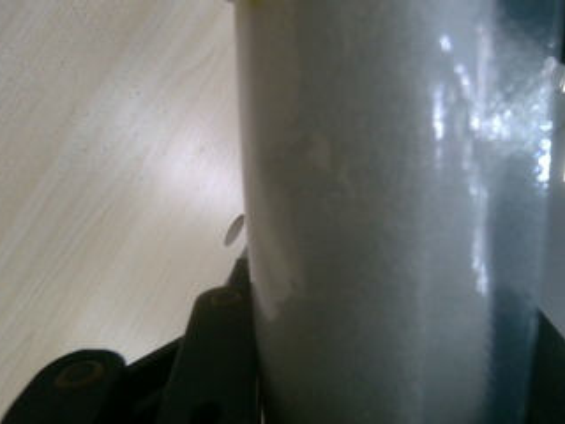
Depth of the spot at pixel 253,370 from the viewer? 6.4 cm
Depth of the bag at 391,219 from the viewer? 5.5 cm
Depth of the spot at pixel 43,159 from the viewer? 20.2 cm
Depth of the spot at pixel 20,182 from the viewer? 19.6 cm
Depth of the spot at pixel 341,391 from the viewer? 6.2 cm
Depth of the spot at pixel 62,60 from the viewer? 18.4 cm
